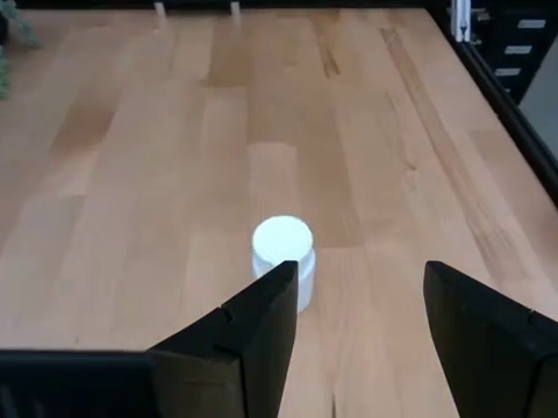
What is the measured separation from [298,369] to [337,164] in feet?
0.631

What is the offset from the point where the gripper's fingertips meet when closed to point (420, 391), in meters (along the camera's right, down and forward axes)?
(0.068, 0.095, 0.119)

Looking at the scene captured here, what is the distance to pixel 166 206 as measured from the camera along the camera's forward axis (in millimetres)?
330

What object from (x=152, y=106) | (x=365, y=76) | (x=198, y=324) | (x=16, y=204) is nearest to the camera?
(x=198, y=324)

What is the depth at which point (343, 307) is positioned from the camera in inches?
10.45

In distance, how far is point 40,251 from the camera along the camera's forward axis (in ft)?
1.000

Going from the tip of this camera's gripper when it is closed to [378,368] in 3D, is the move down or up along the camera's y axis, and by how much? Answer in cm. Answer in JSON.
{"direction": "down", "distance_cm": 8.4}

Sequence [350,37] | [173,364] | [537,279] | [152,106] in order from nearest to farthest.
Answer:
[173,364]
[537,279]
[152,106]
[350,37]

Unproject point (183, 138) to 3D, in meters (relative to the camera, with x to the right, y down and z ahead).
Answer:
(-0.094, -0.070, 0.384)

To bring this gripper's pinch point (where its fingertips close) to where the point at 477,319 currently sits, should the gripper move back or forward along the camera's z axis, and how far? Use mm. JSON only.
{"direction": "back", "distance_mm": 38}

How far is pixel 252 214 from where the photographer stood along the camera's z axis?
32.2 centimetres

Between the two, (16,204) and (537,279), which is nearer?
(537,279)

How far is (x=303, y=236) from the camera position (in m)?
0.221

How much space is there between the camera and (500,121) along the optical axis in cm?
40.0

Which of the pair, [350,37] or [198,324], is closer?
[198,324]

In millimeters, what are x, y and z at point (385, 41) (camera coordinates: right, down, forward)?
(146, -230, 503)

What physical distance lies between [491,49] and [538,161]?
36.1cm

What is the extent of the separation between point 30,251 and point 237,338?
0.303 m

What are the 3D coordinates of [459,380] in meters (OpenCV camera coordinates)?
(0.040, 0.038, 0.078)

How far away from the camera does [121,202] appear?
13.12 inches

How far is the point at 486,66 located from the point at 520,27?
215mm

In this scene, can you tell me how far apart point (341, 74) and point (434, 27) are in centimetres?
19.7

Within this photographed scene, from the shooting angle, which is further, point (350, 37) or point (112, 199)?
point (350, 37)

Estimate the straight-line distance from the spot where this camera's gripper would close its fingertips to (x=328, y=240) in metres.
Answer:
0.195

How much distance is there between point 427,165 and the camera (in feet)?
1.158

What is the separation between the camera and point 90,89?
1.438 feet

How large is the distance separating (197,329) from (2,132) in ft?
1.396
